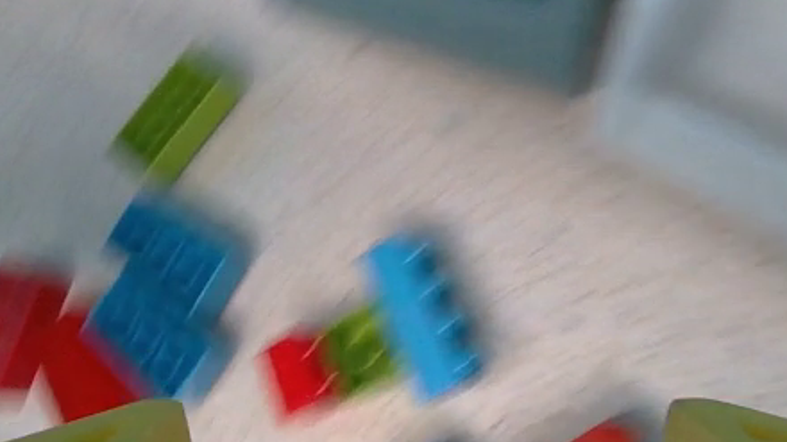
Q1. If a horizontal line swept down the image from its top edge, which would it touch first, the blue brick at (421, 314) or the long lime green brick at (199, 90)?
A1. the long lime green brick

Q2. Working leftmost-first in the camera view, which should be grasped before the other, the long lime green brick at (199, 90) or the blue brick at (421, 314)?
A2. the long lime green brick

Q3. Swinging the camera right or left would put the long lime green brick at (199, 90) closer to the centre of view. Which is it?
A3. left

